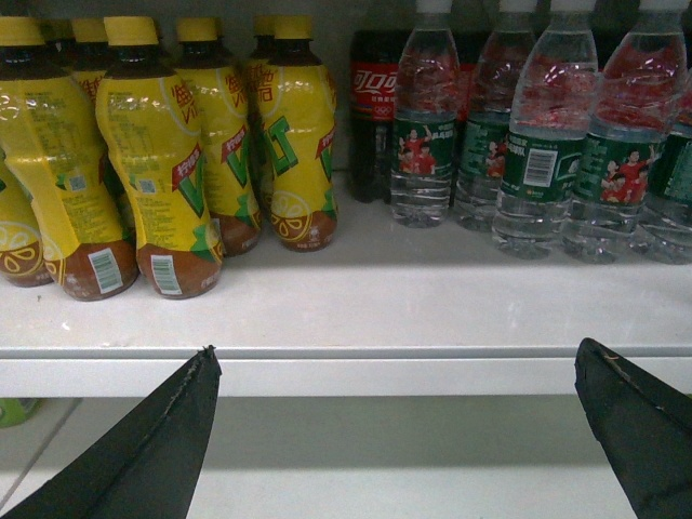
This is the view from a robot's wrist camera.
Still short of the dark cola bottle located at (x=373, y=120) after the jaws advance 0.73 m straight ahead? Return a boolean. False
